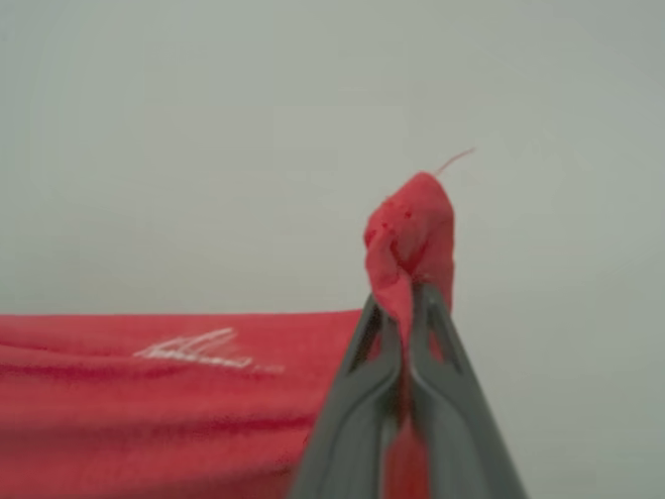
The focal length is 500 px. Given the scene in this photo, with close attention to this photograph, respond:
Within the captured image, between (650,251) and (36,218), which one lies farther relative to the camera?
(36,218)

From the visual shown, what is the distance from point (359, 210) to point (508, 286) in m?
0.139

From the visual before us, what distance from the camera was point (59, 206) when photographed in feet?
1.514

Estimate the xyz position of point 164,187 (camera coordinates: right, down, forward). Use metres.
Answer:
(-0.138, -0.051, 0.436)

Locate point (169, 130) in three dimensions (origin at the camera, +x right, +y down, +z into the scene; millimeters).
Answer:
(-130, -95, 422)

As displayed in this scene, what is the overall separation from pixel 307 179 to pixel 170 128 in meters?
0.117

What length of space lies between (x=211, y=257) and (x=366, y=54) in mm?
212

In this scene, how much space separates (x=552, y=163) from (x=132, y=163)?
1.117 feet

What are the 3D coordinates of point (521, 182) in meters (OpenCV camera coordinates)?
(0.147, -0.053, 0.374)

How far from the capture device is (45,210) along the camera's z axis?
0.465 metres

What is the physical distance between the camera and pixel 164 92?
0.415 metres

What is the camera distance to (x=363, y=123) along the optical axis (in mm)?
388

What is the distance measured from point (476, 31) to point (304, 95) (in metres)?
0.137

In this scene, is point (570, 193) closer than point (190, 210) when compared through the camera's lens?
Yes

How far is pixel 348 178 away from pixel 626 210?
0.222m

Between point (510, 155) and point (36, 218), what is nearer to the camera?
point (510, 155)

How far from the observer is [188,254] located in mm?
448

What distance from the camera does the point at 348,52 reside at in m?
0.377

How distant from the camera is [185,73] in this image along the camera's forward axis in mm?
407

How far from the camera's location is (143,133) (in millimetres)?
428

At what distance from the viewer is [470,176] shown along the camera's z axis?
38.1 centimetres
